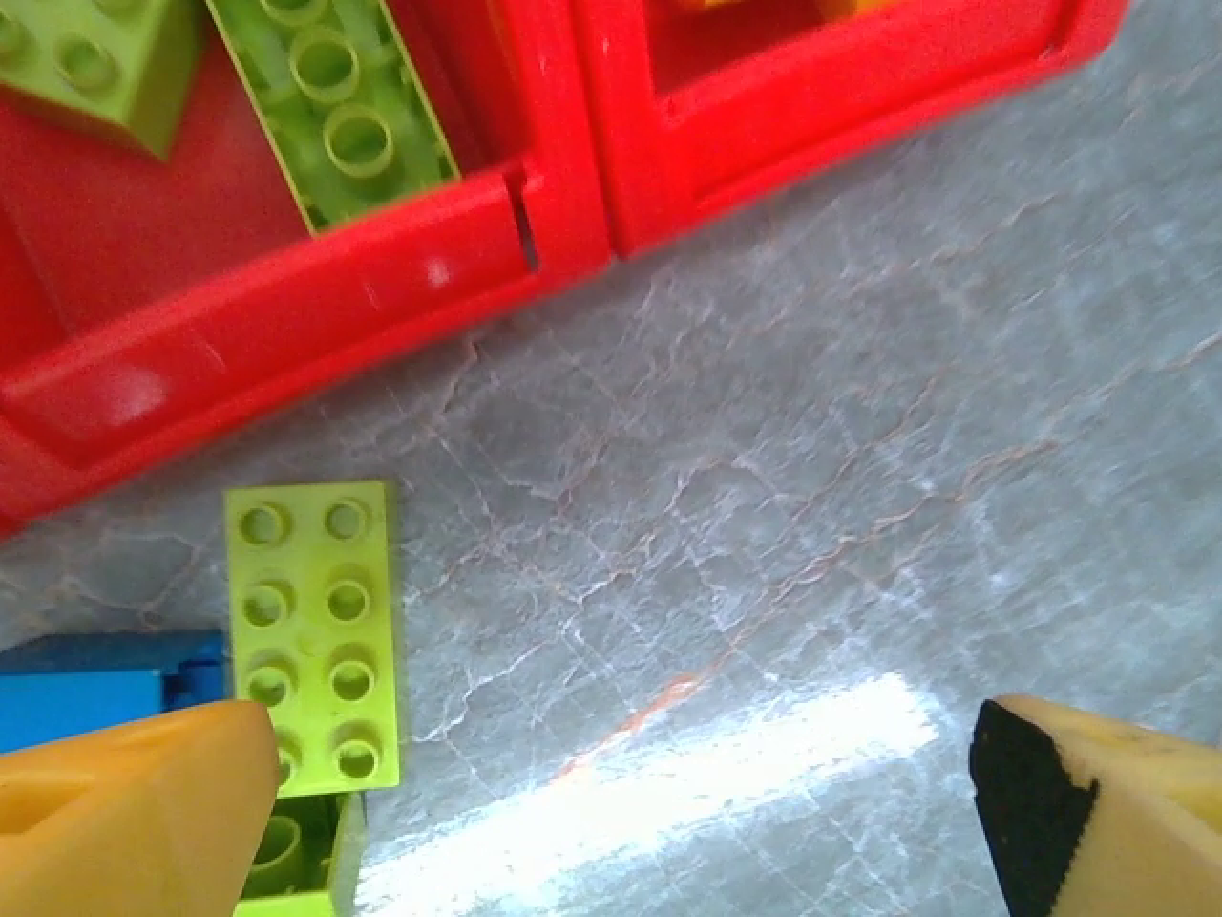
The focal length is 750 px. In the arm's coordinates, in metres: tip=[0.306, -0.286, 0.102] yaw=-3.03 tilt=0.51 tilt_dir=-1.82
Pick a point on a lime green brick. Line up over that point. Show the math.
Lime green brick: pixel (104, 67)
Where the gripper would land: (547, 616)
Offset right in the picture ≈ -0.084 m
Offset up in the picture ≈ 0.111 m
Picture right, in the arm's axes = (cos(yaw), sin(yaw)) = (cos(-3.03), sin(-3.03)) = (-0.994, -0.111)
Picture up, in the arm's axes = (-sin(yaw), cos(yaw)) = (0.111, -0.994)
Move = offset right × picture right + offset up × picture up = -0.084 × (-0.994, -0.111) + 0.111 × (0.111, -0.994) = (0.096, -0.101) m
Target = tip + move = (0.306, -0.286) + (0.096, -0.101) = (0.402, -0.387) m
Distance to move = √(0.096² + (-0.101)²) = 0.139 m
Already lined up (within 0.02 m)? 0.139 ≥ 0.02, so no
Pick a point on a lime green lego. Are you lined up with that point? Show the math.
Lime green lego: pixel (312, 583)
Where the gripper would land: (547, 616)
Offset right in the picture ≈ -0.050 m
Offset up in the picture ≈ 0.013 m
Picture right, in the arm's axes = (cos(yaw), sin(yaw)) = (cos(-3.03), sin(-3.03)) = (-0.994, -0.111)
Picture up, in the arm's axes = (-sin(yaw), cos(yaw)) = (0.111, -0.994)
Move = offset right × picture right + offset up × picture up = -0.050 × (-0.994, -0.111) + 0.013 × (0.111, -0.994) = (0.051, -0.007) m
Target = tip + move = (0.306, -0.286) + (0.051, -0.007) = (0.357, -0.293) m
Distance to move = √(0.051² + (-0.007)²) = 0.051 m
Lined up (within 0.02 m)? 0.051 ≥ 0.02, so no
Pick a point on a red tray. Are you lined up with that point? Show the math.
Red tray: pixel (718, 104)
Where the gripper would land: (547, 616)
Offset right in the picture ≈ 0.027 m
Offset up in the picture ≈ 0.099 m
Picture right, in the arm's axes = (cos(yaw), sin(yaw)) = (cos(-3.03), sin(-3.03)) = (-0.994, -0.111)
Picture up, in the arm's axes = (-sin(yaw), cos(yaw)) = (0.111, -0.994)
Move = offset right × picture right + offset up × picture up = 0.027 × (-0.994, -0.111) + 0.099 × (0.111, -0.994) = (-0.016, -0.101) m
Target = tip + move = (0.306, -0.286) + (-0.016, -0.101) = (0.290, -0.387) m
Distance to move = √((-0.016)² + (-0.101)²) = 0.102 m
Lined up (within 0.02 m)? 0.102 ≥ 0.02, so no
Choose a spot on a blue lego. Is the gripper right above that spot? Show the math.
Blue lego: pixel (65, 682)
Where the gripper would land: (547, 616)
Offset right in the picture ≈ -0.091 m
Offset up in the picture ≈ -0.003 m
Picture right, in the arm's axes = (cos(yaw), sin(yaw)) = (cos(-3.03), sin(-3.03)) = (-0.994, -0.111)
Picture up, in the arm's axes = (-sin(yaw), cos(yaw)) = (0.111, -0.994)
Move = offset right × picture right + offset up × picture up = -0.091 × (-0.994, -0.111) + (-0.003) × (0.111, -0.994) = (0.090, 0.013) m
Target = tip + move = (0.306, -0.286) + (0.090, 0.013) = (0.396, -0.273) m
Distance to move = √(0.090² + 0.013²) = 0.091 m
Lined up (within 0.02 m)? 0.091 ≥ 0.02, so no
